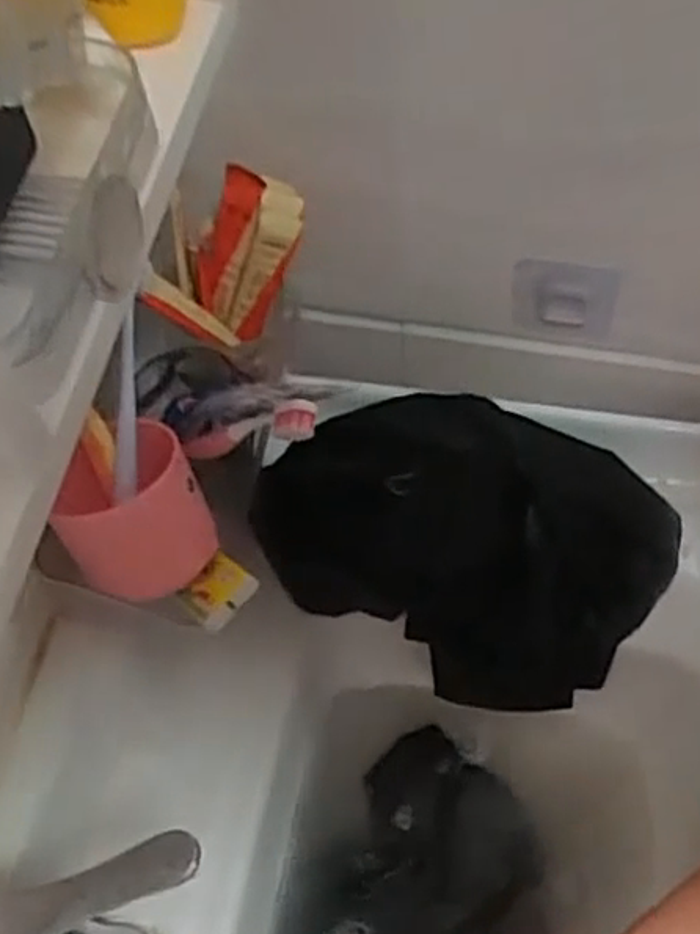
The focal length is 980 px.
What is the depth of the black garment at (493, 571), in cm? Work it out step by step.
Endpoints: (266, 465), (607, 680)
True span ≈ 27.5 cm
Apparent span = √((607 - 266)² + (680 - 465)²) = 403 px
Depth = focal length · true span / apparent span = 980 · 27.5 / 403 = 66.9 cm
